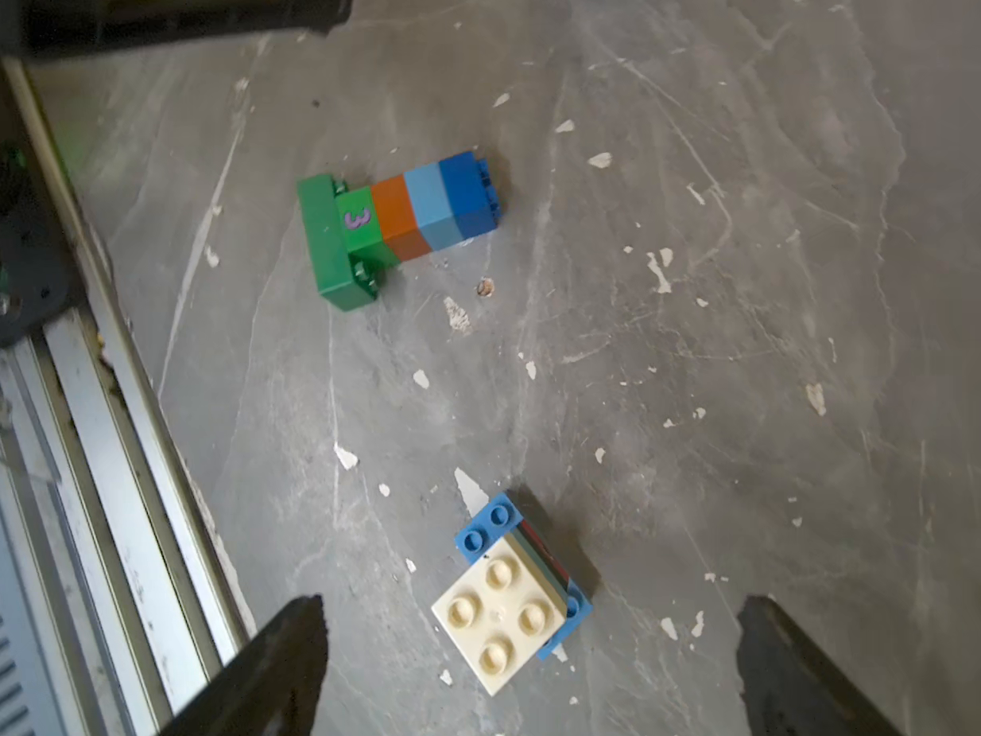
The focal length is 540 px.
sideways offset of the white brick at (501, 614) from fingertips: left by 0.3 inches
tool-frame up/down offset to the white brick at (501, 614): down by 2.6 inches
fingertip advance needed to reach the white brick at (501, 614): 2.0 inches
